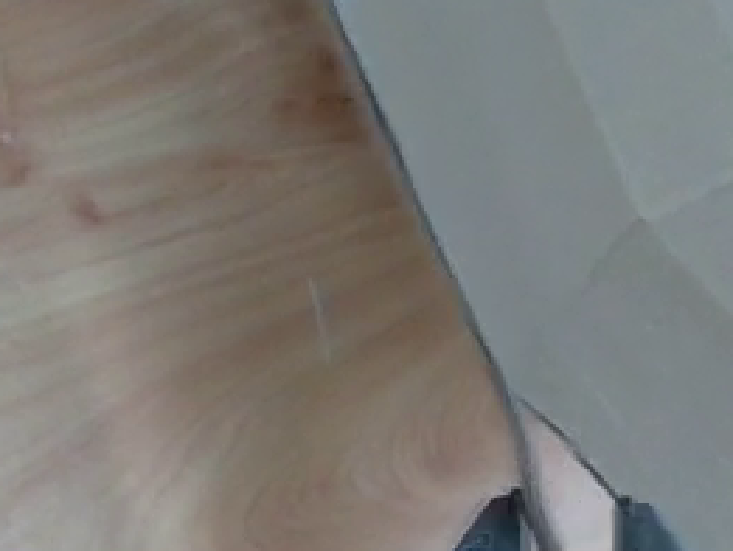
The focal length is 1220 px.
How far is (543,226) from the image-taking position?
12.46 inches

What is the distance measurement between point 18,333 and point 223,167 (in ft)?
0.224

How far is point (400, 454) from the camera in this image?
33.9cm

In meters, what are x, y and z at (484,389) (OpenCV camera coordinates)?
(0.034, 0.033, 0.346)

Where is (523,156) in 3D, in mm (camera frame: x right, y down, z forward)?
(42, -31, 318)

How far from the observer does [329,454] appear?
1.104ft

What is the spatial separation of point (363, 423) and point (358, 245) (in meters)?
0.049

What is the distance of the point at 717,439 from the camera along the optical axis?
1.070ft

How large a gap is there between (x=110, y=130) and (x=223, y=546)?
11.4cm

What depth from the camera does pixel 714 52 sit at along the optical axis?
360 millimetres

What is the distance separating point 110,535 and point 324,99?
13.1 centimetres

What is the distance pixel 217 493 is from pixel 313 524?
0.027 metres

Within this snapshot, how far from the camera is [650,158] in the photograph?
35.6 cm

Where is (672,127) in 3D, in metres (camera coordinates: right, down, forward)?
(0.092, -0.044, 0.358)

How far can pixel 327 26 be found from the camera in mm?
355

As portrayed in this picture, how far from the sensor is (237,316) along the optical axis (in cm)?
33.8

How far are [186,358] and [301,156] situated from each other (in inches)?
2.52

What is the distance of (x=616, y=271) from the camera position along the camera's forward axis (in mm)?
337
